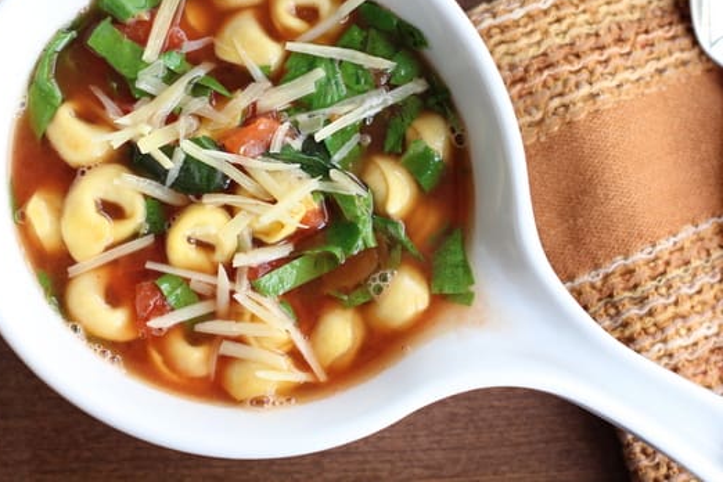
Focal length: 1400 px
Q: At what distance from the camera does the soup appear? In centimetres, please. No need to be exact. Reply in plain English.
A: Its depth is about 36 cm.
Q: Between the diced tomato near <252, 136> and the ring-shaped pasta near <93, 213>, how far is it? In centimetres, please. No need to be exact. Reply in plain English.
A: That's roughly 5 cm.
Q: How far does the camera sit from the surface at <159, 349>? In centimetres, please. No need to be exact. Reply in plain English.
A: Roughly 37 cm from the viewpoint.
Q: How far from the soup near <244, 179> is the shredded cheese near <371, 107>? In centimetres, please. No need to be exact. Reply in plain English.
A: About 4 cm, straight-line.
